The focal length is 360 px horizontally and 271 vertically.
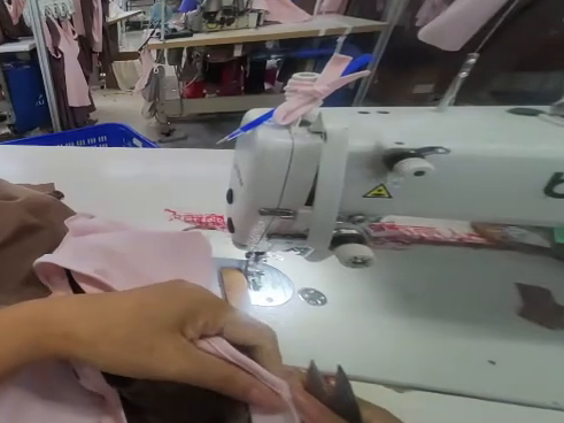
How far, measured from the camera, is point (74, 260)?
0.255 metres

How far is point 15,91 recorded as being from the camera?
5.465 feet

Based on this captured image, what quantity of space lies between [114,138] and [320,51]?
1.178m

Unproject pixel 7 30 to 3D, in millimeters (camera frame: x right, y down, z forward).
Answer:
(-1340, -1306, 1455)

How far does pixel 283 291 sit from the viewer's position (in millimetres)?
412

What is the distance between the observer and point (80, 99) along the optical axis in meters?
1.878

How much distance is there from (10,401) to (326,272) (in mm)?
315

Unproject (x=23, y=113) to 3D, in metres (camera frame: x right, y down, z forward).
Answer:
(-1.459, -0.767, 1.830)

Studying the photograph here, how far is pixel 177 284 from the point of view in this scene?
0.227 m

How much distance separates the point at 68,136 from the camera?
1486mm

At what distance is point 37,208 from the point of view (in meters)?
0.315

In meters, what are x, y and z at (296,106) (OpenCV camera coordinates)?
(0.012, -0.086, 0.254)

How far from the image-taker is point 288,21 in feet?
6.330

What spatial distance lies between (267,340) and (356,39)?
2199 mm

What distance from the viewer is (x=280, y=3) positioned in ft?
6.090
